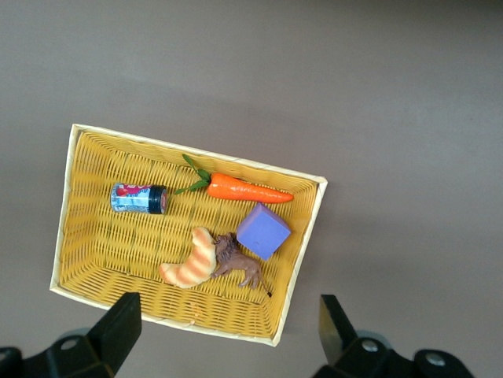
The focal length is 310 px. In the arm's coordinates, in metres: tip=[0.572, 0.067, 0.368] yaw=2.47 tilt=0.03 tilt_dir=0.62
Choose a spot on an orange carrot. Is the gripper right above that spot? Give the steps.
Orange carrot: pixel (224, 187)
Spot straight below the gripper: (246, 197)
Gap right in the picture ≈ -0.034 m
Gap up in the picture ≈ 0.019 m
Picture right, in the arm's axes = (cos(yaw), sin(yaw)) = (cos(2.47), sin(2.47)) = (-0.783, 0.622)
Picture up, in the arm's axes = (-sin(yaw), cos(yaw)) = (-0.622, -0.783)
Move = gap right × picture right + gap up × picture up = -0.034 × (-0.783, 0.622) + 0.019 × (-0.622, -0.783) = (0.015, -0.036) m
New position = tip + move = (0.572, 0.067) + (0.015, -0.036) = (0.587, 0.031) m
Distance to move = √(0.015² + (-0.036)²) = 0.039 m
Lined up (within 0.02 m)? 0.039 ≥ 0.02, so no
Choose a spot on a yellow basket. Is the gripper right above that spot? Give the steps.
Yellow basket: pixel (111, 252)
Spot straight below the gripper: (246, 197)
Gap right in the picture ≈ -0.242 m
Gap up in the picture ≈ -0.099 m
Picture right, in the arm's axes = (cos(yaw), sin(yaw)) = (cos(2.47), sin(2.47)) = (-0.783, 0.622)
Picture up, in the arm's axes = (-sin(yaw), cos(yaw)) = (-0.622, -0.783)
Move = gap right × picture right + gap up × picture up = -0.242 × (-0.783, 0.622) + (-0.099) × (-0.622, -0.783) = (0.251, -0.073) m
New position = tip + move = (0.572, 0.067) + (0.251, -0.073) = (0.823, -0.006) m
Distance to move = √(0.251² + (-0.073)²) = 0.261 m
Lined up (within 0.02 m)? 0.261 ≥ 0.02, so no
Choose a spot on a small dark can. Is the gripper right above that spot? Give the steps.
Small dark can: pixel (138, 198)
Spot straight below the gripper: (246, 197)
Gap right in the picture ≈ -0.167 m
Gap up in the picture ≈ 0.004 m
Picture right, in the arm's axes = (cos(yaw), sin(yaw)) = (cos(2.47), sin(2.47)) = (-0.783, 0.622)
Picture up, in the arm's axes = (-sin(yaw), cos(yaw)) = (-0.622, -0.783)
Move = gap right × picture right + gap up × picture up = -0.167 × (-0.783, 0.622) + 0.004 × (-0.622, -0.783) = (0.128, -0.107) m
New position = tip + move = (0.572, 0.067) + (0.128, -0.107) = (0.700, -0.040) m
Distance to move = √(0.128² + (-0.107)²) = 0.167 m
Lined up (within 0.02 m)? 0.167 ≥ 0.02, so no
